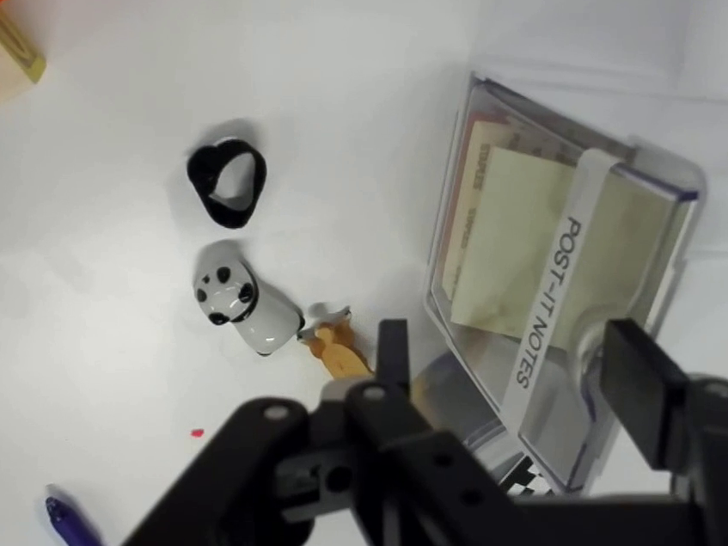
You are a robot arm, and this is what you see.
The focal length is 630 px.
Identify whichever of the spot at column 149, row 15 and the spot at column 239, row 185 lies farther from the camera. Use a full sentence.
Of the spot at column 149, row 15 and the spot at column 239, row 185, the one farther from the camera is the spot at column 239, row 185.

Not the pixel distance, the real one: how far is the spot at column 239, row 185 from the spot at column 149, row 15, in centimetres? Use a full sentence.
The direct distance between the spot at column 239, row 185 and the spot at column 149, row 15 works out to 6.6 centimetres.

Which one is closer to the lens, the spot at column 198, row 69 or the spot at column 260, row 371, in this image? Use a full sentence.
Between the spot at column 198, row 69 and the spot at column 260, row 371, the one more in the foreground is the spot at column 198, row 69.

